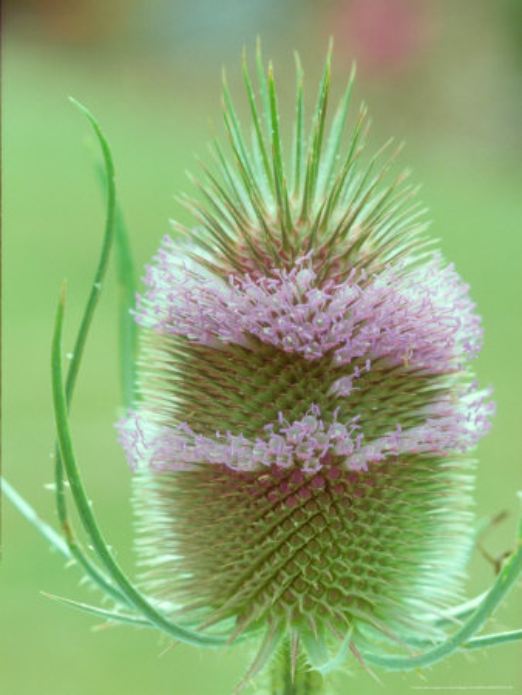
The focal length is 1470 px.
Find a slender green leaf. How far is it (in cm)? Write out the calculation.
Position in the image: (88, 507)
Edges: (64, 288), (187, 643)
Span in the image = √((187 − 64)² + (643 − 288)²) = 376 px
Physical span ≈ 4.4 cm
Depth = focal length × physical span / span in the image = 1470 × 4.4 / 376 = 17.2 cm
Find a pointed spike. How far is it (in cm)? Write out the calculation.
Position in the image: (257, 122)
Edges: (243, 48), (272, 190)
Span in the image = √((272 − 243)² + (190 − 48)²) = 145 px
Physical span ≈ 1.9 cm
Depth = focal length × physical span / span in the image = 1470 × 1.9 / 145 = 19.3 cm
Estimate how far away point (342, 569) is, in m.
0.197
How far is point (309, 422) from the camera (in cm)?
18.9
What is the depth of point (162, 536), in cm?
21.2
